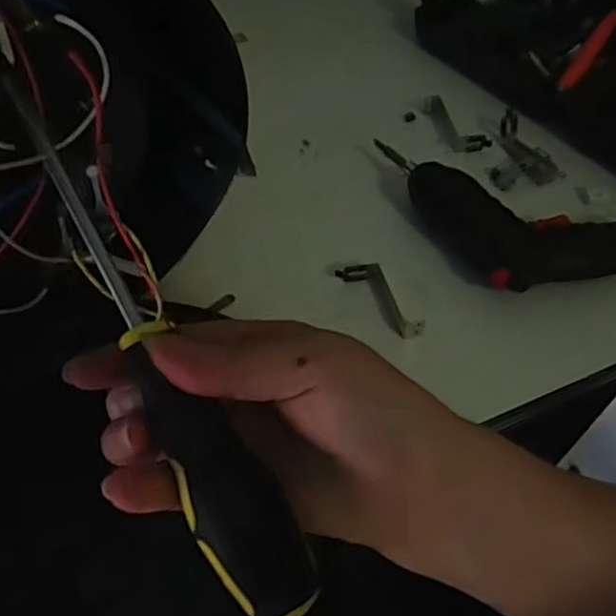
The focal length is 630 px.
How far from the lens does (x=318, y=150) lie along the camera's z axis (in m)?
0.497

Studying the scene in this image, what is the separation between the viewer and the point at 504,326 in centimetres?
40.7

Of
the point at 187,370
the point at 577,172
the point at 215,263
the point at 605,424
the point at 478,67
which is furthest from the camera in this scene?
the point at 605,424

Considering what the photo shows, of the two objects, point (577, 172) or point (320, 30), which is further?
point (320, 30)

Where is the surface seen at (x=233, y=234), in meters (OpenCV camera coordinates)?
(-0.050, -0.052, 0.443)

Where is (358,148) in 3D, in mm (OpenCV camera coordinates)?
(42, -129, 502)

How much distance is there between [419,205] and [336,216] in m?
0.061

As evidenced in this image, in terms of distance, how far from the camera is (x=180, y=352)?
0.681 ft

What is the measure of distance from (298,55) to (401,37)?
9.9cm

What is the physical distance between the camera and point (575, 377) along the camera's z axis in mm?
387

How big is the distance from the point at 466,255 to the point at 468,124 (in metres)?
0.150

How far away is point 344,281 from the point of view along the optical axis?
421 millimetres

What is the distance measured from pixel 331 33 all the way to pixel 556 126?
0.752ft

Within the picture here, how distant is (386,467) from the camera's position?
0.208 m

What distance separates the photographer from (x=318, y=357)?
0.690ft

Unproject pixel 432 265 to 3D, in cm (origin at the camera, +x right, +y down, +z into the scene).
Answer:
(8.8, -3.0, 42.9)

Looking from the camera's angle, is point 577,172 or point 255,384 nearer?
point 255,384

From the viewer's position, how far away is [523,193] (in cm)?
47.5

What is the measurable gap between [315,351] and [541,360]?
23.6cm

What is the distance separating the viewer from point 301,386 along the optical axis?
0.208 meters

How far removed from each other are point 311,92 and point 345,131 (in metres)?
0.057

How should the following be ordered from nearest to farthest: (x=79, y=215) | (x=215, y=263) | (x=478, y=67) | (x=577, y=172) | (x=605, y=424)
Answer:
(x=79, y=215), (x=215, y=263), (x=577, y=172), (x=478, y=67), (x=605, y=424)

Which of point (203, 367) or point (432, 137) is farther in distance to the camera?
point (432, 137)
